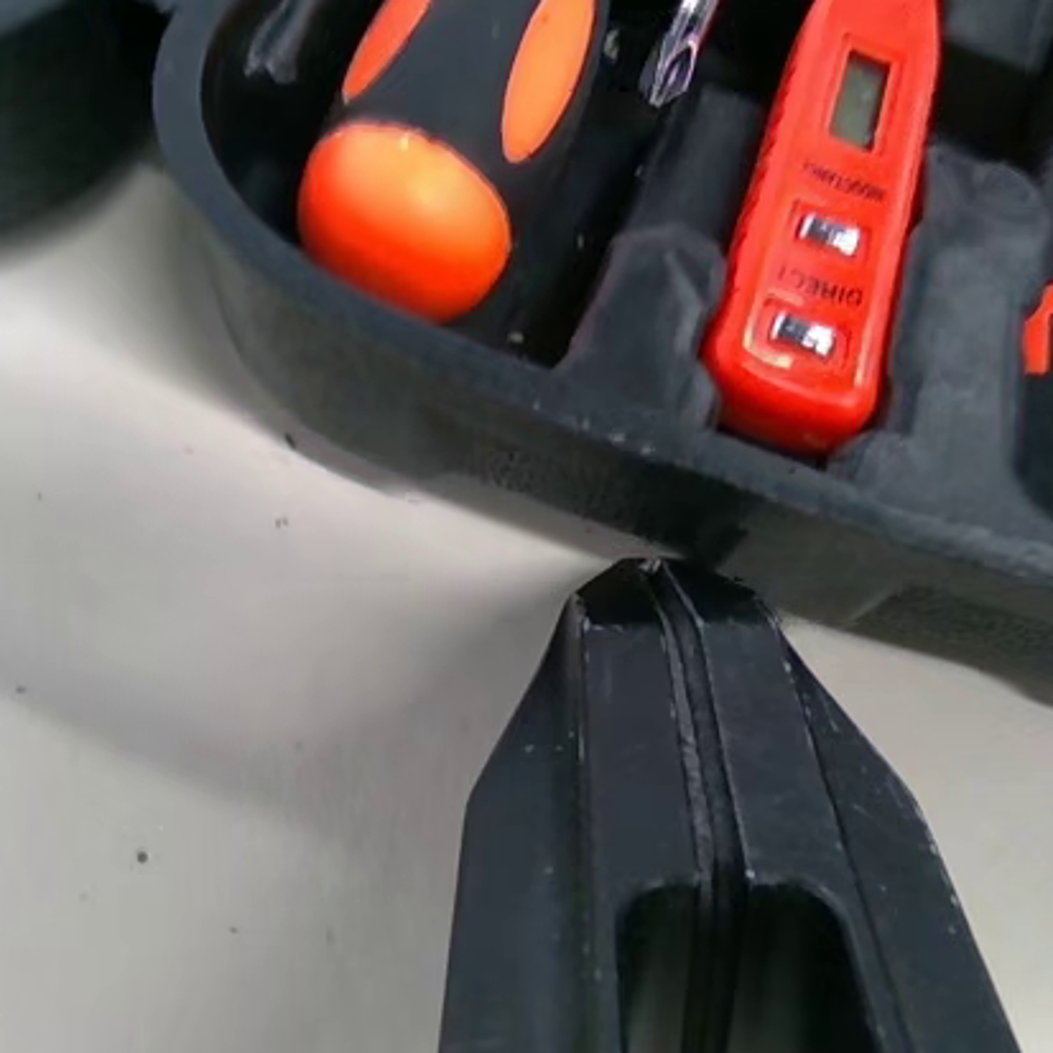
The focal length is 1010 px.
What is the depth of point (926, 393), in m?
0.093
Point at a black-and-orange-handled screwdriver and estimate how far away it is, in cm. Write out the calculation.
Pixel: (437, 156)
Edge pixels: (356, 54), (570, 144)
Apparent span = sqrt((570 - 356)**2 + (144 - 54)**2) = 232 px
Physical span ~ 2.2 cm
Distance from the camera = focal length * physical span / apparent span = 1010 * 2.2 / 232 = 9.6 cm
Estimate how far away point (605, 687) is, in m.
0.071
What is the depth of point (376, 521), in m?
0.101
